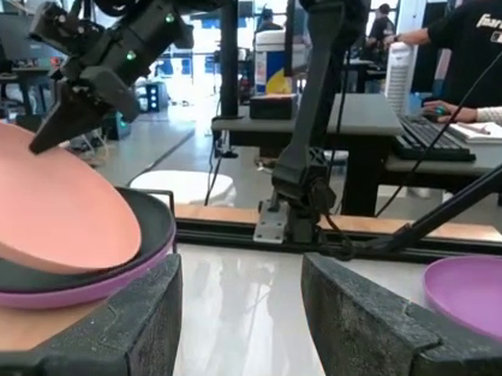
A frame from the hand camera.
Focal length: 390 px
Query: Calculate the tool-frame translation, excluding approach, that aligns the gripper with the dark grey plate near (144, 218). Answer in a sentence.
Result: Shift 2.8 in to the left and 3.3 in down.
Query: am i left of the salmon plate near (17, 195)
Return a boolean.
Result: False
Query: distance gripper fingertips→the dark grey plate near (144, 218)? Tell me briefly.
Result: Estimated at 11.0 in.
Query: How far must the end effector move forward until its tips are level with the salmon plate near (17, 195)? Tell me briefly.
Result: Looks like 9.1 in.
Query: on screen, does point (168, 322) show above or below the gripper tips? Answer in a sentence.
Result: In the shot, point (168, 322) is below the gripper tips.
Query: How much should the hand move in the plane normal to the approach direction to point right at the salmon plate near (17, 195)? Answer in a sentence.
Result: To center the salmon plate near (17, 195) on the tool axis, the gripper moves 7.1 in to the left and 2.0 in down.
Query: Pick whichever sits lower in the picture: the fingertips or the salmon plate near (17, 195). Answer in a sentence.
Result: In the picture, the fingertips appear lower than the salmon plate near (17, 195).
